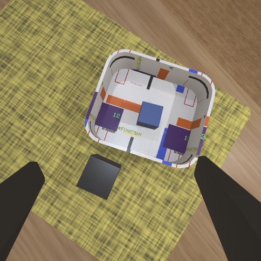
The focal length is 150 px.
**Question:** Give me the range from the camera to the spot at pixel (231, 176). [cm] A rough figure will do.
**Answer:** 26

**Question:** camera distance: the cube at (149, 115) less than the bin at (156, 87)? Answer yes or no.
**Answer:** yes

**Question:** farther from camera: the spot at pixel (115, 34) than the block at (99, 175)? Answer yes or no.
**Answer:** yes

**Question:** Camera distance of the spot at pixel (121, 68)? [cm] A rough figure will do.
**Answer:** 27

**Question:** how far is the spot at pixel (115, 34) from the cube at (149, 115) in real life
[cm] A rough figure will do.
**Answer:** 18

